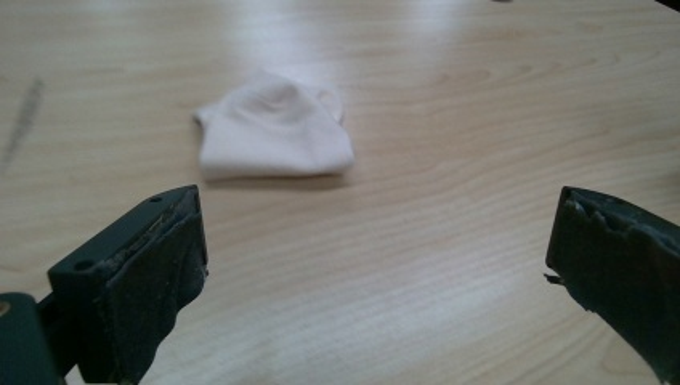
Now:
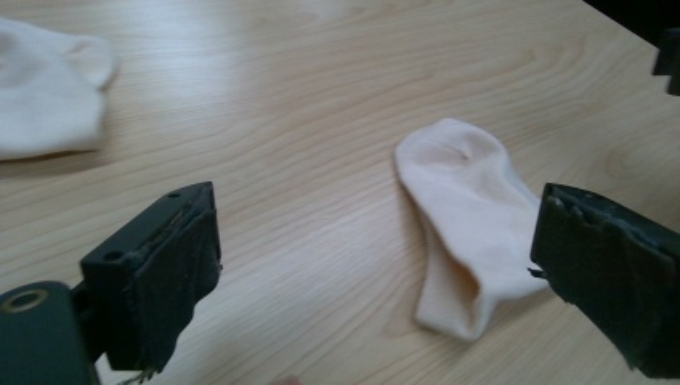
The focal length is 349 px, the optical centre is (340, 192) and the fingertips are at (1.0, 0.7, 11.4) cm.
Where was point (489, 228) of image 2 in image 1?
out of view
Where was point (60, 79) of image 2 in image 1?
[323, 119]
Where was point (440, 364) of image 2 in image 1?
out of view
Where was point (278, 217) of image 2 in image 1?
[487, 246]
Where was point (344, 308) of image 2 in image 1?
[558, 337]
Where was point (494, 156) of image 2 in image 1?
out of view
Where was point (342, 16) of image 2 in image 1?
[512, 74]
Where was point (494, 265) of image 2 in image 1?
out of view
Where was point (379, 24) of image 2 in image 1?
[548, 82]
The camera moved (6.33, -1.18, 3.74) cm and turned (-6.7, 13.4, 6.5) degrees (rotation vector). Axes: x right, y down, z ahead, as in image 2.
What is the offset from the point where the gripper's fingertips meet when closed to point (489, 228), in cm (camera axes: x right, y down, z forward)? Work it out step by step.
In image 1: out of view, so can't triangulate
Depth ≈ 17.4 cm
Right of the camera = (x − centre x) × depth / focal length = (489 − 340) × 17.4 / 349 = 7.4 cm
Down from the camera = (y − centre y) × depth / focal length = (228 − 192) × 17.4 / 349 = 1.8 cm
Offset = (right, down, depth) − fingertips = (7.4, 1.8, 17.4) − (1.0, 0.7, 11.4) = (6.4, 1.1, 6.0) cm
Would the fingertips close on that exact spot? no
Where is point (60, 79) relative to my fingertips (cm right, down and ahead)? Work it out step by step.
In image 1: (323, 119)
Lens distortion: small
With the camera's turn undone = (323, 119) rotated by (6.7, -13.4, -6.5) degrees = (225, 78)
Parallax in x = 225 − 60 = 165 px
Pixels from centre = 225 − 340 = -115 px
Depth = (focal length × move right − pixels from centre × move ahead) / parallax = (349 × 6.33 − (-115) × 3.74) / 165 = (2209.17 − (-430.1)) / 165 = 2639.27 / 165 = 16.0 cm
Right of the camera ≈ -13.0 cm
Down from the camera ≈ -5.3 cm
Offset = (right, down, depth) − fingertips = (-13.0, -5.3, 16.0) − (1.0, 0.7, 11.4) = (-14.0, -6.0, 4.6) cm
Would the fingertips close on that exact spot? no
